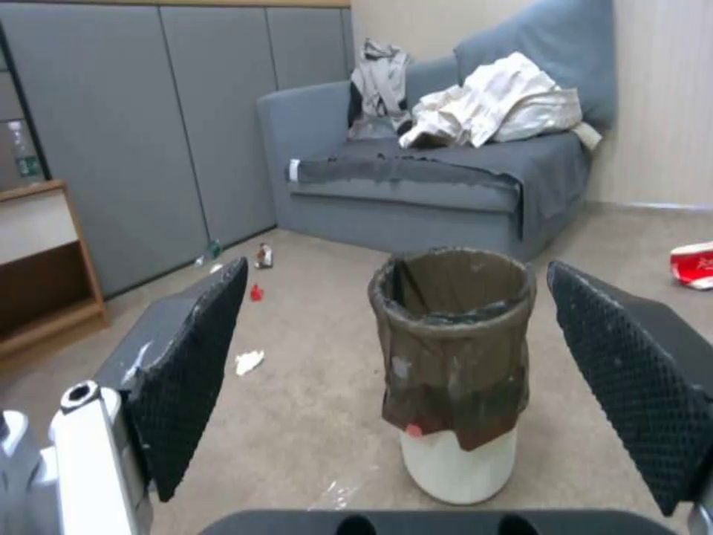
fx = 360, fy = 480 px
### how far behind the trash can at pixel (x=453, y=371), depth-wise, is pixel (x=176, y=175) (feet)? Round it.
around 4 feet

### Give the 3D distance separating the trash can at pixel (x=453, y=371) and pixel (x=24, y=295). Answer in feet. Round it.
around 6 feet

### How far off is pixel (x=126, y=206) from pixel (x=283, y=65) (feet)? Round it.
around 3 feet

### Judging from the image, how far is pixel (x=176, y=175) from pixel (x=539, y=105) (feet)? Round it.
around 5 feet

